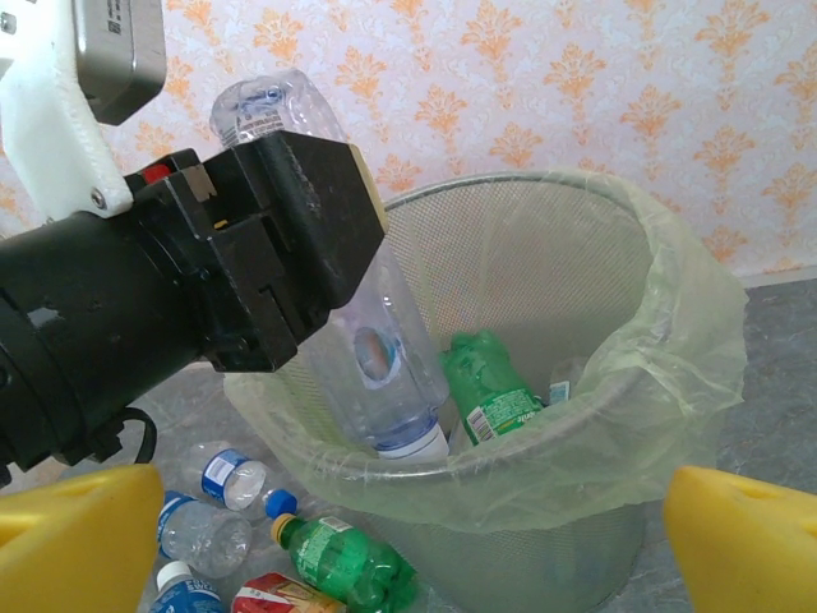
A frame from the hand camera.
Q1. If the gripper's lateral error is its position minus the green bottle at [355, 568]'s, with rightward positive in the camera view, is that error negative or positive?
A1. positive

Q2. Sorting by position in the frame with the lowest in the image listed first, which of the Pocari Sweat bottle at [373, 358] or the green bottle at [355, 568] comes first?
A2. the green bottle

